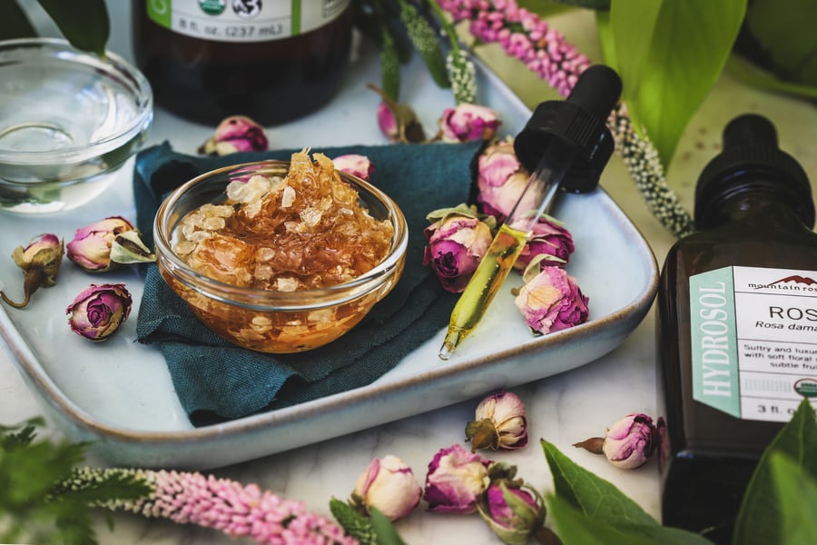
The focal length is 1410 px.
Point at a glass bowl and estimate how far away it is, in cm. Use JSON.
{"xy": [275, 306], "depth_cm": 37.5}
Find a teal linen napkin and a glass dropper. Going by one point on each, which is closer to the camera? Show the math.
Teal linen napkin: at (329, 364), depth ≈ 39.1 cm
Glass dropper: at (553, 168), depth ≈ 44.2 cm
Depths: 39.1 < 44.2
Closer to the camera: teal linen napkin
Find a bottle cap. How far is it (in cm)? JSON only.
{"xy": [575, 128], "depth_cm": 42.9}
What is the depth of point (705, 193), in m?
0.43
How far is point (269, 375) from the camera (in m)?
0.38
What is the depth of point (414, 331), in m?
0.41
